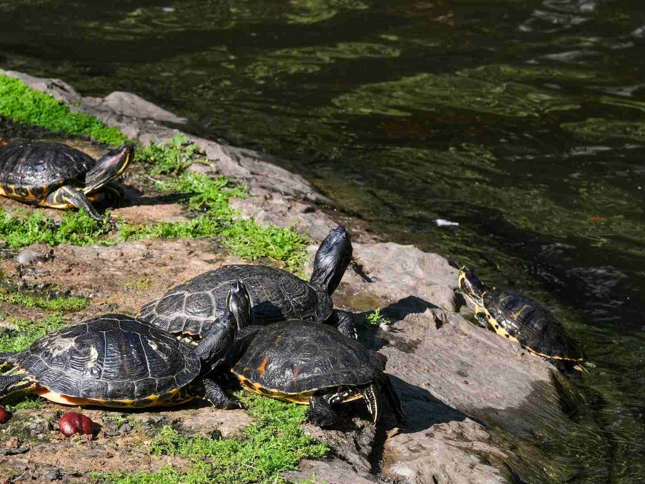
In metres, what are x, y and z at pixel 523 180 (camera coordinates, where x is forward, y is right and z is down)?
(11.55, 2.63, -0.81)

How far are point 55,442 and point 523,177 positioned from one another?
8201 mm

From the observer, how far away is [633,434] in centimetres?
672

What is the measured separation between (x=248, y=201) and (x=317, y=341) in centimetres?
370

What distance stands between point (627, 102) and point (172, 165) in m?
8.21

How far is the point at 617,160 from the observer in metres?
12.2

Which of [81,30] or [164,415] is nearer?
[164,415]

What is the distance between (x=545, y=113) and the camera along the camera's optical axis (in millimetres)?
13836

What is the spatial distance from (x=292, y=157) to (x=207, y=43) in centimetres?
575

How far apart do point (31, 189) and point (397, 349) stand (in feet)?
12.3

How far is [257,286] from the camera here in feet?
20.4

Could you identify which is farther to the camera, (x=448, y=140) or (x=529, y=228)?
(x=448, y=140)

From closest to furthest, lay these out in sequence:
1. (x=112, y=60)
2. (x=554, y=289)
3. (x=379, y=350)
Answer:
(x=379, y=350)
(x=554, y=289)
(x=112, y=60)

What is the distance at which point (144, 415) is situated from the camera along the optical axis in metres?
5.19

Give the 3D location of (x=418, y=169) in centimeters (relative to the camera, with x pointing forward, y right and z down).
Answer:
(1174, 128, -96)

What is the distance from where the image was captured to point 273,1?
19.2 meters

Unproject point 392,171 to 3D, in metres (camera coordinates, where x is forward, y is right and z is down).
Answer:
(11.67, 0.93, -0.93)

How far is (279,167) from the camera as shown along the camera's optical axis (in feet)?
35.3

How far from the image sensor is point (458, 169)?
11808mm

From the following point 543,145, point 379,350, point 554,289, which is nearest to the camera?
point 379,350

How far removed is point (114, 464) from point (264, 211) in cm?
421

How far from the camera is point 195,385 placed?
5314 mm

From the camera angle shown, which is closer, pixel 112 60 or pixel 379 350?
pixel 379 350
